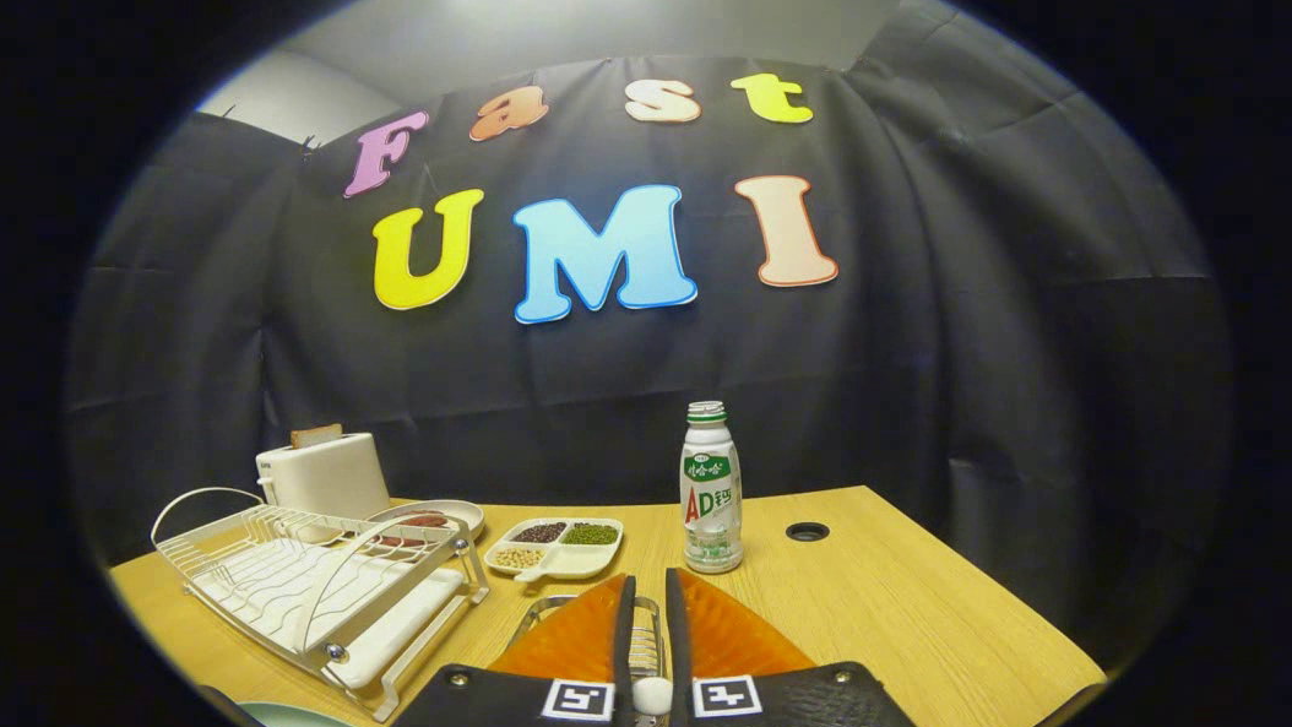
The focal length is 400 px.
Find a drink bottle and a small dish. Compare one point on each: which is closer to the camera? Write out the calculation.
Drink bottle: pixel (710, 489), depth ≈ 36.4 cm
Small dish: pixel (430, 520), depth ≈ 51.8 cm
Depths: 36.4 < 51.8
Closer: drink bottle
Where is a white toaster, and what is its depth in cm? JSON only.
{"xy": [324, 475], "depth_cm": 42.7}
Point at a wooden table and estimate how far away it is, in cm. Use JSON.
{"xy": [902, 622], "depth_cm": 23.9}
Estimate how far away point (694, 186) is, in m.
0.662
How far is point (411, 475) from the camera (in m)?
0.732
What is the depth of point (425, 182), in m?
0.678
